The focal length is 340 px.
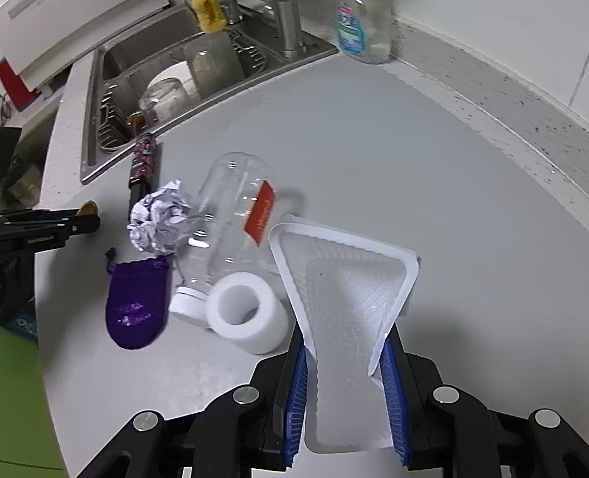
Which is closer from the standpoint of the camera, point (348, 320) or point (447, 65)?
point (348, 320)

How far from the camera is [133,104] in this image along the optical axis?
617 millimetres

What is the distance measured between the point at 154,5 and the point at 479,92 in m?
1.028

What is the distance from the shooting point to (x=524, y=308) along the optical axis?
0.192 meters

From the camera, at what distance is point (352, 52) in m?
0.394

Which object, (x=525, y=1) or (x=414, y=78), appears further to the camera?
(x=414, y=78)

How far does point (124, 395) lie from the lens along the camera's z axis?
0.218 metres

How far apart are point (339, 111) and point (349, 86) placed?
2.05 inches

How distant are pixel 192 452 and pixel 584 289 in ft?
0.912

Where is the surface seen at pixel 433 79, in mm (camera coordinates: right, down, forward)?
(163, -200, 350)

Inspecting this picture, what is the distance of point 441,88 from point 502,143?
0.361 feet

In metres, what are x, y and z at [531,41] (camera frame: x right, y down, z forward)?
(0.207, -0.188, 0.208)

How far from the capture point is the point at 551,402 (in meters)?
0.152

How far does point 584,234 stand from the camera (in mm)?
207

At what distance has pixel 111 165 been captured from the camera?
0.381 meters

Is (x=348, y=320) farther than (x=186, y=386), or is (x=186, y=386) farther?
(x=186, y=386)

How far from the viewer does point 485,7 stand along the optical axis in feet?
0.757

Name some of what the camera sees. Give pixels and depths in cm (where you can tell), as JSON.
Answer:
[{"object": "white tape roll", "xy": [248, 314], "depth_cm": 20.5}, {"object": "purple pouch", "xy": [134, 306], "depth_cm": 25.2}, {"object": "white plastic tray", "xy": [348, 284]}]
